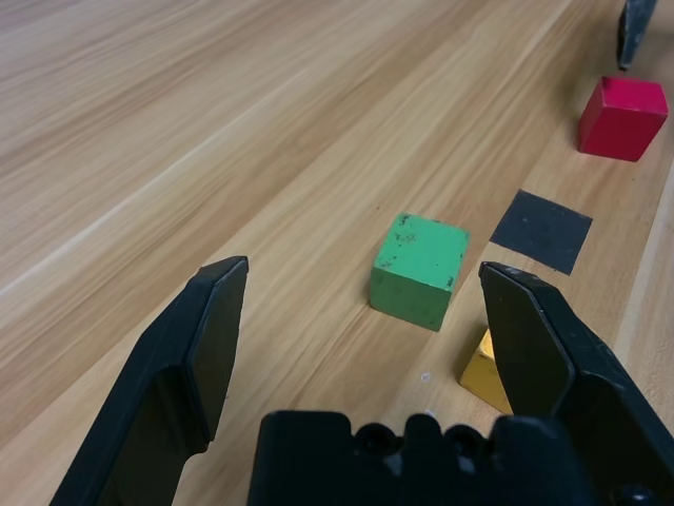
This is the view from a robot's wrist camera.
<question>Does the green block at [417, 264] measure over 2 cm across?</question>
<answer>Yes</answer>
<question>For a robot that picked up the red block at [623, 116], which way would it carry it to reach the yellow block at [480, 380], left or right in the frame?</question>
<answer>Left</answer>
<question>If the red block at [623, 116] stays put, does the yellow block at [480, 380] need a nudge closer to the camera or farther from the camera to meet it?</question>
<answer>Farther</answer>
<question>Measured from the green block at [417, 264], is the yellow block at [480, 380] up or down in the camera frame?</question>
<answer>Down</answer>
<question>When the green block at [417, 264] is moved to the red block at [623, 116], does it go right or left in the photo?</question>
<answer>Right</answer>
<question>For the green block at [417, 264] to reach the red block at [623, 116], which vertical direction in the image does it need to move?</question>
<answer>Up</answer>
